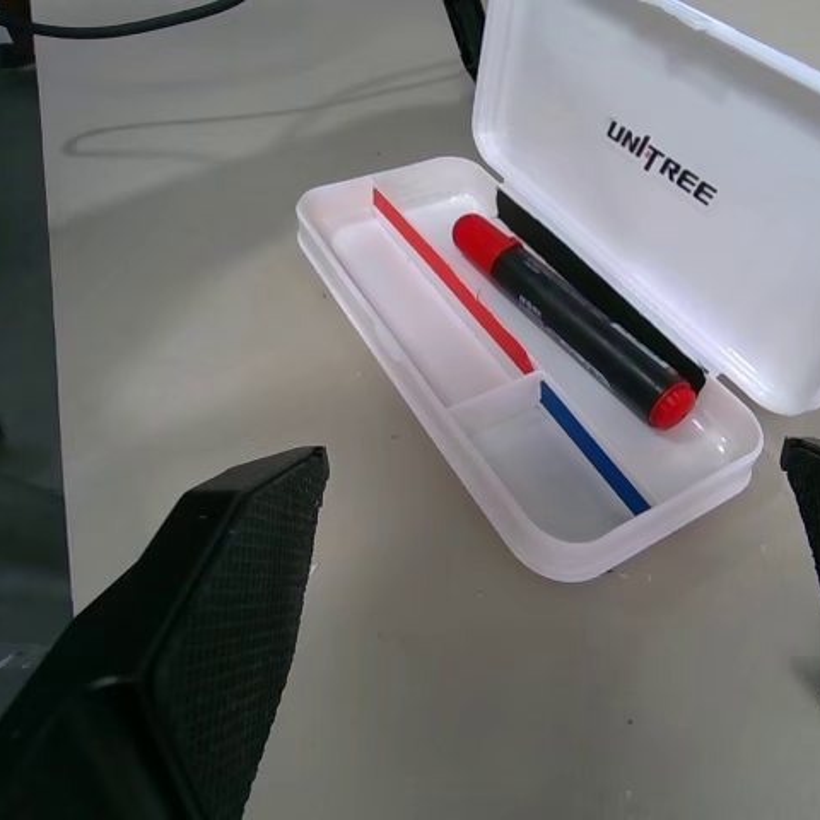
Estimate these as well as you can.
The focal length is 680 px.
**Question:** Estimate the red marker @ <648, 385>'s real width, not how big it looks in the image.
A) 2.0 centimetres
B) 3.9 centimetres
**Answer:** A)

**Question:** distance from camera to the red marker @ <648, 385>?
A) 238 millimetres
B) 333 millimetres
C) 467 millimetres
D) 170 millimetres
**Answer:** A)

